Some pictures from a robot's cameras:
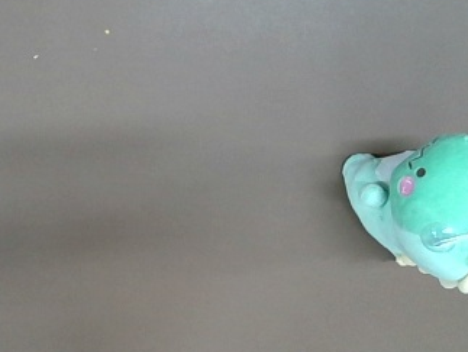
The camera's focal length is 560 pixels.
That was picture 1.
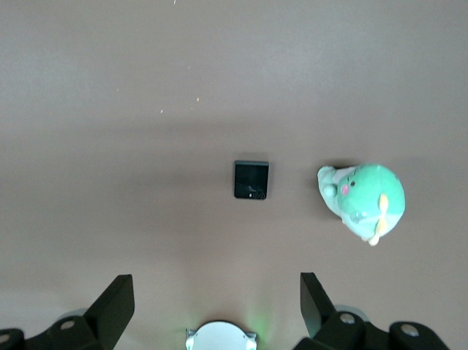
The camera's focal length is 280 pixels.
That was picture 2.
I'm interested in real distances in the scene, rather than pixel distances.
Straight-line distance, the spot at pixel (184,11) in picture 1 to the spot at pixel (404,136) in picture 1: 274 mm.
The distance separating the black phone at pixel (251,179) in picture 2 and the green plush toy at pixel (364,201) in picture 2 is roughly 239 mm.
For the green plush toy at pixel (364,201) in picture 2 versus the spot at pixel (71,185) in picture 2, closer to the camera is the green plush toy at pixel (364,201) in picture 2.
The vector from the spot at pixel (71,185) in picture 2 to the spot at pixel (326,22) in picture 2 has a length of 643 mm.
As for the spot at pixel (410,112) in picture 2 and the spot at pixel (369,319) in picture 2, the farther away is the spot at pixel (369,319) in picture 2.
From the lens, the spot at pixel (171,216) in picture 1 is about 627 mm away.
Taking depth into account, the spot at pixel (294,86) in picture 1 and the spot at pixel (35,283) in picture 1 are 368 mm apart.
